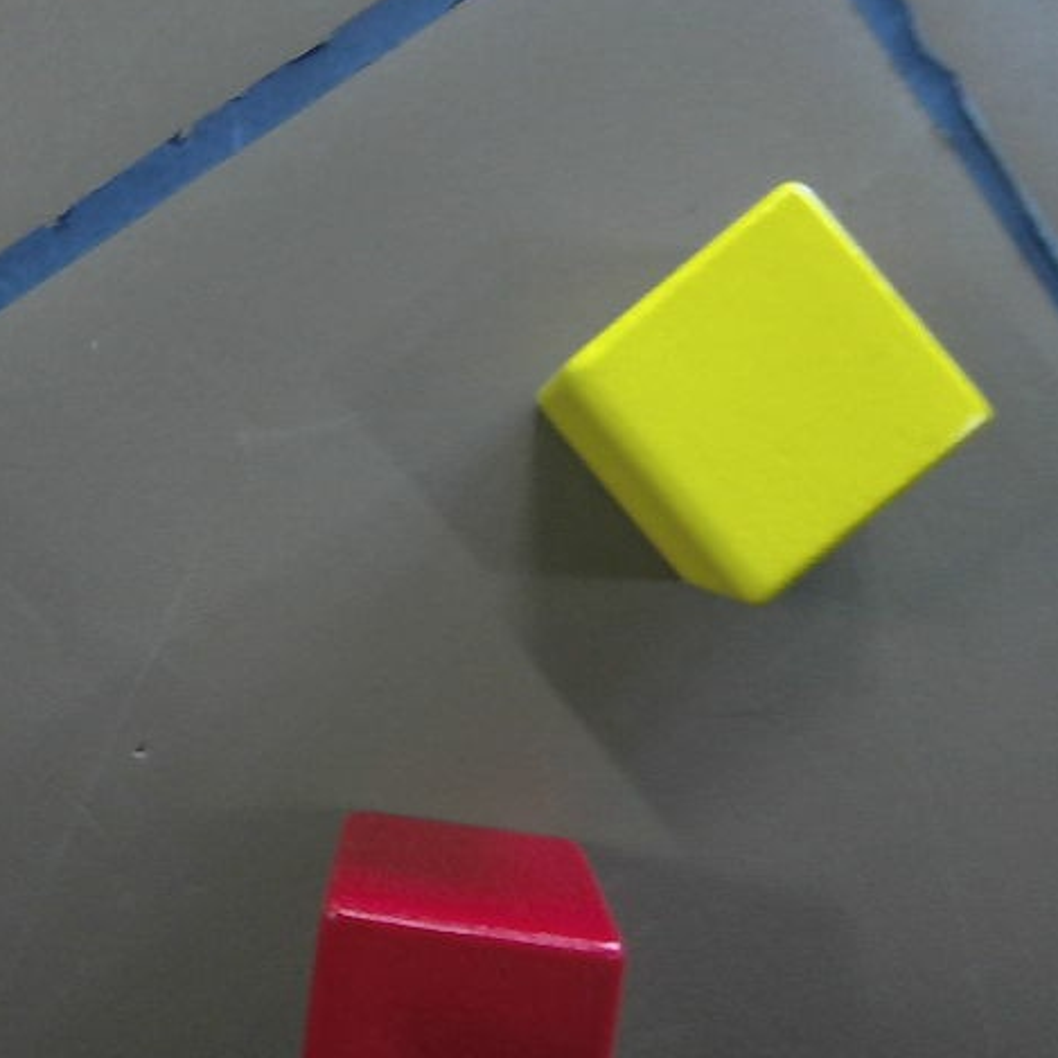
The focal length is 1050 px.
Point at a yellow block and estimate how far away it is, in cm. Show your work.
Position in the image: (772, 393)
Endpoints: (662, 282), (860, 522)
Size in pixels = √((860 - 662)² + (522 - 282)²) = 311 px
Actual size ≈ 4.9 cm
Depth = focal length × actual size / size in pixels = 1050 × 4.9 / 311 = 16.5 cm
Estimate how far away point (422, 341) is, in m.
0.213
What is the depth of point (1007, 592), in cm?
21.3
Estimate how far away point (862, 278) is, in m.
0.164
